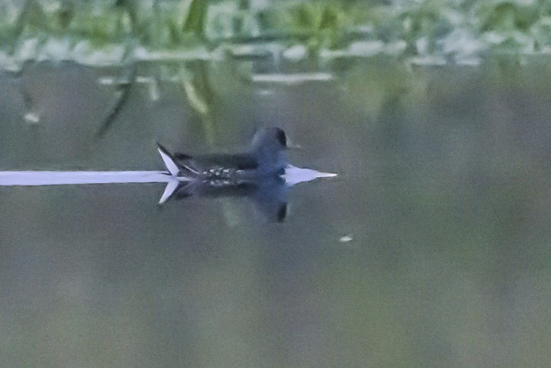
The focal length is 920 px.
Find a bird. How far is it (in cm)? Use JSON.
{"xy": [228, 169], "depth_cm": 190.2}
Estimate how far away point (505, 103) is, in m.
1.953
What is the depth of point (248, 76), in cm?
196.0
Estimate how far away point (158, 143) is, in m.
1.898
